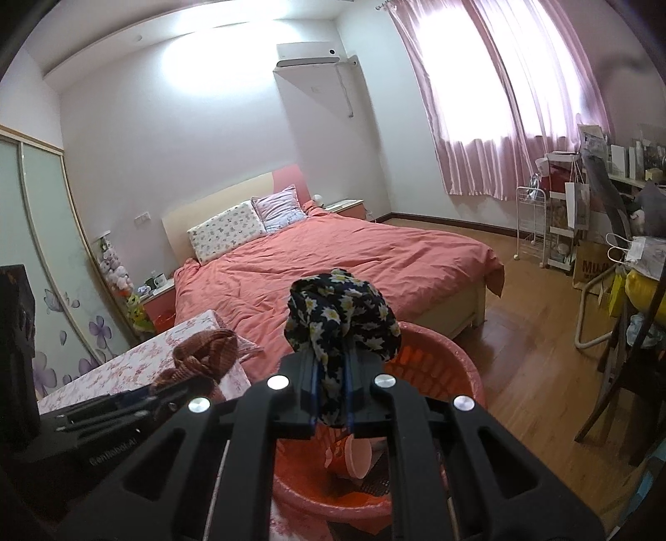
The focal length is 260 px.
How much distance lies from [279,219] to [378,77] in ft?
6.827

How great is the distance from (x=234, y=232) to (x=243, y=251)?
27.2 cm

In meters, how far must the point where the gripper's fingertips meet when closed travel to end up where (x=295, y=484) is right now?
0.213

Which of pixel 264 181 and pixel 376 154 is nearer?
pixel 264 181

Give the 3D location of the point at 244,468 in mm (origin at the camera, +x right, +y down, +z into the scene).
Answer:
(-20, 46, 44)

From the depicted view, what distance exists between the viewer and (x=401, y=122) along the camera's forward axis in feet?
8.079

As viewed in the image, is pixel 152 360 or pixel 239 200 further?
pixel 239 200

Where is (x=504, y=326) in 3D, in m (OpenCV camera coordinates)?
(0.933, 0.291, 1.130)

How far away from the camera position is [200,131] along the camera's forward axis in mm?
2004

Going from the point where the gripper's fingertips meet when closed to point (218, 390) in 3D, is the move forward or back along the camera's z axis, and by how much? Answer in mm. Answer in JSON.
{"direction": "forward", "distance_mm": 22}

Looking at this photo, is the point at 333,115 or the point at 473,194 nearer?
the point at 473,194

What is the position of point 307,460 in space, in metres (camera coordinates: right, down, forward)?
(-0.037, 0.290, 0.316)

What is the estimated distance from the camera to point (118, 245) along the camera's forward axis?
1.856 m

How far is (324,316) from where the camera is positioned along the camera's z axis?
10.5 cm

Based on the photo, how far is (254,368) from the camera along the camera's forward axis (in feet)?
2.305

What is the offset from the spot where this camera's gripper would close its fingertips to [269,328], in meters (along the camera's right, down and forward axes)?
(-0.223, 0.165, 0.746)

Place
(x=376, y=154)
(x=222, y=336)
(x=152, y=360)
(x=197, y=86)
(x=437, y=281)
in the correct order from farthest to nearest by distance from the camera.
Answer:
(x=376, y=154) → (x=197, y=86) → (x=437, y=281) → (x=152, y=360) → (x=222, y=336)

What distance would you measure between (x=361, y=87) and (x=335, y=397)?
3502 millimetres

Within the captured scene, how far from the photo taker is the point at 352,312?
0.112 metres

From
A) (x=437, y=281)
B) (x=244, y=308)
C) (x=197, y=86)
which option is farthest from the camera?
(x=197, y=86)

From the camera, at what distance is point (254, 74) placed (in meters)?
2.068

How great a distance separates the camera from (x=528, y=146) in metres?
1.350

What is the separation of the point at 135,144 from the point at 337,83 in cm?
239.5

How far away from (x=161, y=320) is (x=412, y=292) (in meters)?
2.078

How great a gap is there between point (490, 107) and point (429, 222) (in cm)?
155.8

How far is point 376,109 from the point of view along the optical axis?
2.649 meters

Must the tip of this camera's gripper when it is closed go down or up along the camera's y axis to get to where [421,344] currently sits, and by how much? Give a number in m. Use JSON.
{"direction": "down", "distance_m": 0.063}
